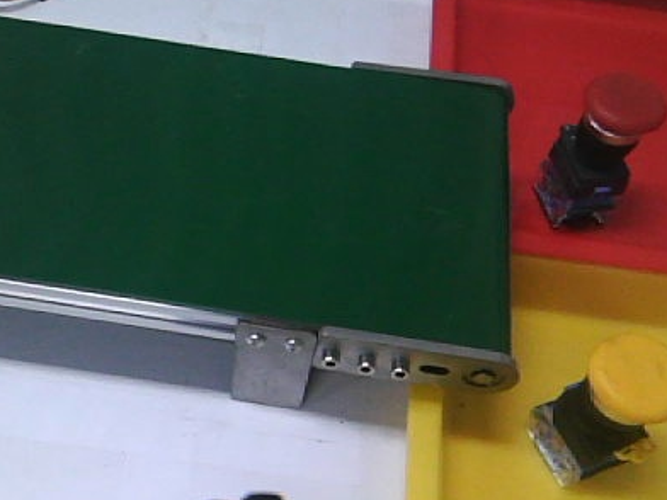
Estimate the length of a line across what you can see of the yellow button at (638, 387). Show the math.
Real span ≈ 3.6 cm
Edge pixels: (638, 335), (638, 422)
Apparent span = 422 - 335 = 87 px
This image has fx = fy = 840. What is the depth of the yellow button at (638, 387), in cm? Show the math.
Depth = focal length * real span / apparent span = 840 * 3.6 / 87 = 34.8 cm
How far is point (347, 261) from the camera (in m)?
0.353
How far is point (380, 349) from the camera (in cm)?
33.7
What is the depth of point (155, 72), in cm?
40.2
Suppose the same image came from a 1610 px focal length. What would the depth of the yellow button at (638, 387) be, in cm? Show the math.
Depth = focal length * real span / apparent span = 1610 * 3.6 / 87 = 66.6 cm
